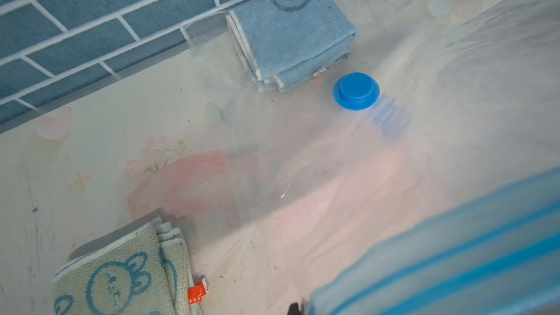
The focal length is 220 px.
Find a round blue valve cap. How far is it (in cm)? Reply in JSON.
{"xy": [355, 90], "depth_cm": 27.9}
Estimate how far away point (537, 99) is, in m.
0.28
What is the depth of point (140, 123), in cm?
29.4
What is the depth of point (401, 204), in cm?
25.5
